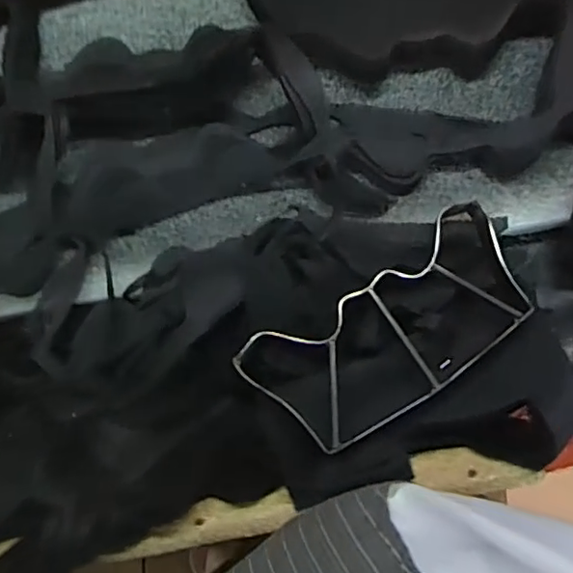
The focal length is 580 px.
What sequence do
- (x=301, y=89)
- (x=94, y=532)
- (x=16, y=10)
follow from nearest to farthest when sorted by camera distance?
(x=94, y=532) < (x=301, y=89) < (x=16, y=10)

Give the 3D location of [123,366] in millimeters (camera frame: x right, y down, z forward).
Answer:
(-148, 72, 531)

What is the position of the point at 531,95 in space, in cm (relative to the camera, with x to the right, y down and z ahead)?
(23.5, -18.3, 56.2)

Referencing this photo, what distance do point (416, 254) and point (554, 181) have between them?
0.15m

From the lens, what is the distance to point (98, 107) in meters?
0.55

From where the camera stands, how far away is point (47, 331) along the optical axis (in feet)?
1.71

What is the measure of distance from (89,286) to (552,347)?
414mm

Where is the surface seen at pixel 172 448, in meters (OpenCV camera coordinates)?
(-0.099, 0.141, 0.508)

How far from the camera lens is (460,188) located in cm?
55.2

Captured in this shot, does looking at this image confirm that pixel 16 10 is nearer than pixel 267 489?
No

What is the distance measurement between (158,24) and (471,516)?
54.2 centimetres

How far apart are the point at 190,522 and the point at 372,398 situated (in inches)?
7.33

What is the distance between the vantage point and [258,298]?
52.2 cm

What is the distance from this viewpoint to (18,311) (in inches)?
21.49

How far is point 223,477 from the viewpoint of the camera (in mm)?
503

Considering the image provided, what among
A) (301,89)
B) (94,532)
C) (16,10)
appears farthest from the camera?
(16,10)

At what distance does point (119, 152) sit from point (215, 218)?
0.372 ft

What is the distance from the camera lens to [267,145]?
56.2 cm

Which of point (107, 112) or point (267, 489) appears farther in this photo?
point (107, 112)

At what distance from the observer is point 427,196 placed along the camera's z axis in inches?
21.72

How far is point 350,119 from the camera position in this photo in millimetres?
559

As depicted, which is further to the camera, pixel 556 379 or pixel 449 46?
pixel 449 46

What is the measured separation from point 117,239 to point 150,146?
9.7 cm
